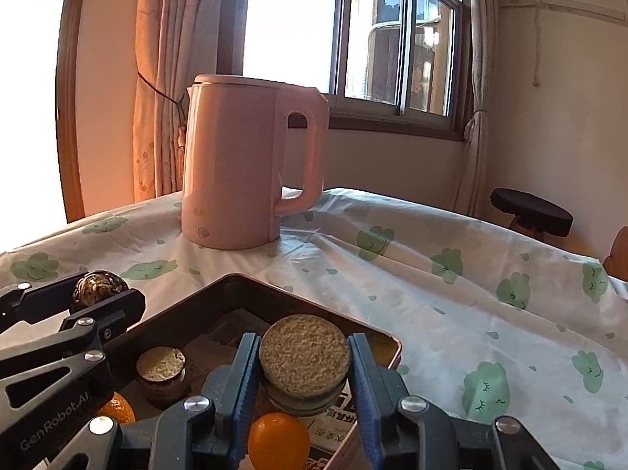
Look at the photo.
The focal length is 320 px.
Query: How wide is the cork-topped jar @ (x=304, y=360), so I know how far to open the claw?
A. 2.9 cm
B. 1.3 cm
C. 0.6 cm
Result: A
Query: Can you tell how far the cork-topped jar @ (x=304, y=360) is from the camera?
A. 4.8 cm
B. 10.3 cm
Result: B
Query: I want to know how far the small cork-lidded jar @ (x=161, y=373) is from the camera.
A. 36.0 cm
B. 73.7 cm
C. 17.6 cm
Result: C
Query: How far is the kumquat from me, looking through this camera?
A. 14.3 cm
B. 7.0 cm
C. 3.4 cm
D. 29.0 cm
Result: A
